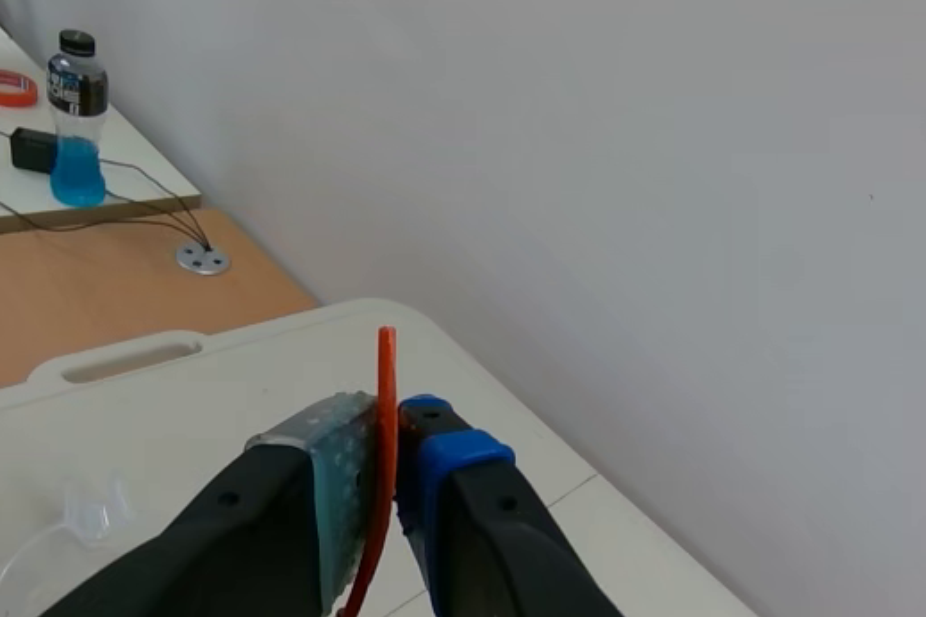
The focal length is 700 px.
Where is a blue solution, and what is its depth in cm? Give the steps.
Pixel: (75, 179)
Opposite edges: (77, 138), (77, 205)
Size in the image = 205 - 138 = 67 px
True size ≈ 9.0 cm
Distance = focal length * true size / size in the image = 700 * 9.0 / 67 = 94.0 cm
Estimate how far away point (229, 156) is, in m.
1.033
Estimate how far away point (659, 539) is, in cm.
57.2
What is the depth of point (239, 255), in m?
1.020
